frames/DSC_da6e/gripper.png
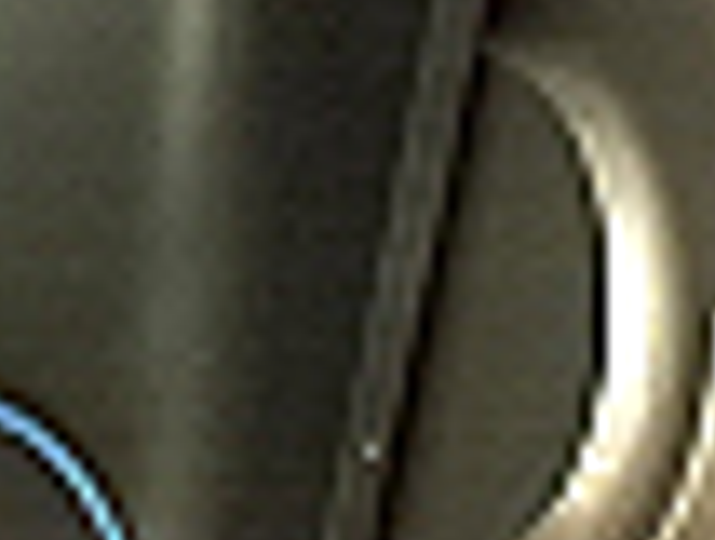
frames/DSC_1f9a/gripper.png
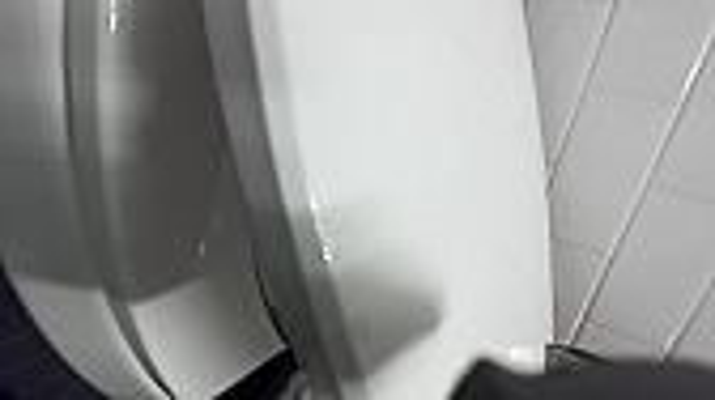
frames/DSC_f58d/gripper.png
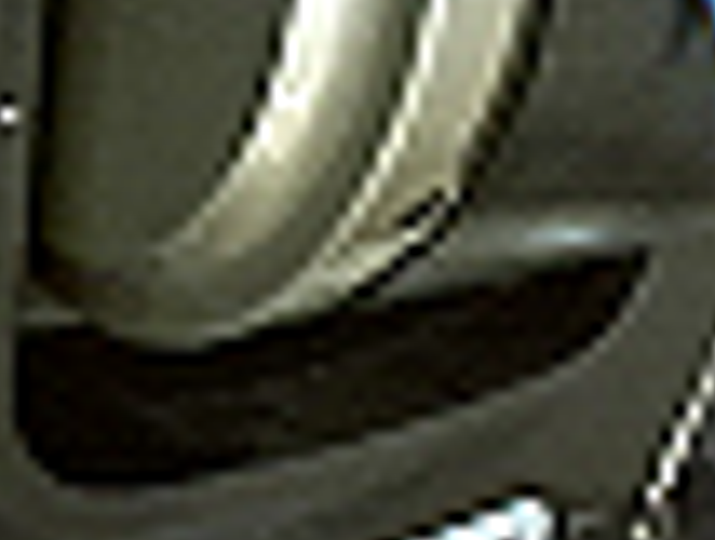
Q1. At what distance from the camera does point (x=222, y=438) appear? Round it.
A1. roughly 0.25 meters

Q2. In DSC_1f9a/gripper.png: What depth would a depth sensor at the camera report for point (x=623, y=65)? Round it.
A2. roughly 0.36 meters

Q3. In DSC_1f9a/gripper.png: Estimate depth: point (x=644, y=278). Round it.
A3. roughly 0.38 meters

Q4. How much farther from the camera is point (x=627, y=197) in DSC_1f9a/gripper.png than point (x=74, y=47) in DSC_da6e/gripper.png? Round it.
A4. 0.15 meters

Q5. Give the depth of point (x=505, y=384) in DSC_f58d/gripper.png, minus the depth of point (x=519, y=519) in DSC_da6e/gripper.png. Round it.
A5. 0.09 meters

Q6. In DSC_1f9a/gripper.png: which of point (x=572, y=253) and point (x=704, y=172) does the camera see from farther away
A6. point (x=572, y=253)

